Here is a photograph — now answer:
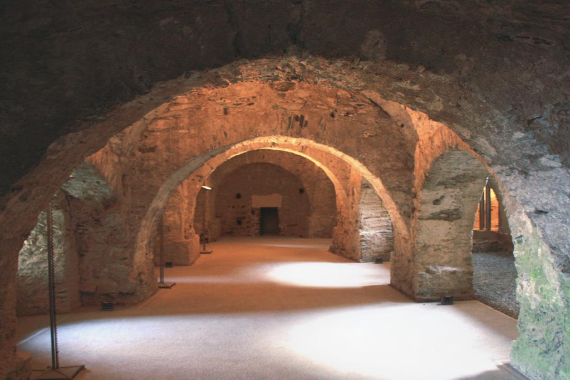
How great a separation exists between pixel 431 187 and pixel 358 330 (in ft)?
6.57

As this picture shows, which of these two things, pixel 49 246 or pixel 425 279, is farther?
pixel 425 279

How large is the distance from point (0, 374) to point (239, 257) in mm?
7536

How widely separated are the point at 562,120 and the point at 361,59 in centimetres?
97

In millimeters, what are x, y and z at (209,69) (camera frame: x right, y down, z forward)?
(-363, -578, 2129)

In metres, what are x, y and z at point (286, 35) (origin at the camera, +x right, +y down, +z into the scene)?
(0.01, -0.74, 2.13)

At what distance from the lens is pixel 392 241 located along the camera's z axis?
9.39 meters

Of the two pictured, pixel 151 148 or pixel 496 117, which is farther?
pixel 151 148

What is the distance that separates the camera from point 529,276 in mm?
3426

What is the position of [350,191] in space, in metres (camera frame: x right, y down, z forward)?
(1.43, 0.02, 9.60)

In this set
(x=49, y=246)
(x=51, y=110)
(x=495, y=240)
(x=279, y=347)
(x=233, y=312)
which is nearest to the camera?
(x=51, y=110)

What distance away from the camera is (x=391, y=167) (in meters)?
6.00

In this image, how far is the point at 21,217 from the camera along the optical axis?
2.31 metres

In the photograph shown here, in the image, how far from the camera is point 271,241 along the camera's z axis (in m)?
13.6

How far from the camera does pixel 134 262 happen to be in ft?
18.7

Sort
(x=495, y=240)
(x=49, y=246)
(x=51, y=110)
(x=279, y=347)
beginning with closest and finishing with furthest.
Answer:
(x=51, y=110)
(x=49, y=246)
(x=279, y=347)
(x=495, y=240)

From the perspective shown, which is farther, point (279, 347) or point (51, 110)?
point (279, 347)

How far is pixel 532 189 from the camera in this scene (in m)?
2.35

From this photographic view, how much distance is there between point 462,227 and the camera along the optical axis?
5734mm

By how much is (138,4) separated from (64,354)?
3413 millimetres

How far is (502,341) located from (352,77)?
3268 mm

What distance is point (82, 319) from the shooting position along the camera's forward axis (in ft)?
17.1

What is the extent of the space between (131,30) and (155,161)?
12.6 ft
